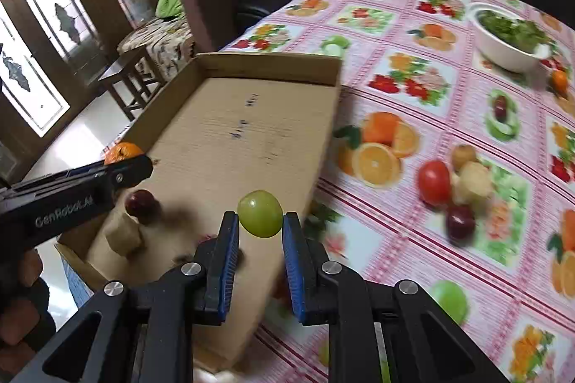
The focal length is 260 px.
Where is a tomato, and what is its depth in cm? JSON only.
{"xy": [433, 179], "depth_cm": 16.0}
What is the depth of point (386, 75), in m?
0.276
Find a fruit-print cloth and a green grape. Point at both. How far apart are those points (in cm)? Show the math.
Fruit-print cloth: pixel (401, 34), depth ≈ 32.1 cm
Green grape: pixel (259, 209), depth ≈ 11.8 cm
Difference in the image plane ≈ 30.3 cm
Depth difference = 32.1 - 11.8 = 20.3 cm
Distance = sqrt(difference in the image plane^2 + depth difference^2) = sqrt(30.3^2 + 20.3^2) = 36.5 cm
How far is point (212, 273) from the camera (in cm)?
7.8
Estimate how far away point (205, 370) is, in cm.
10.6
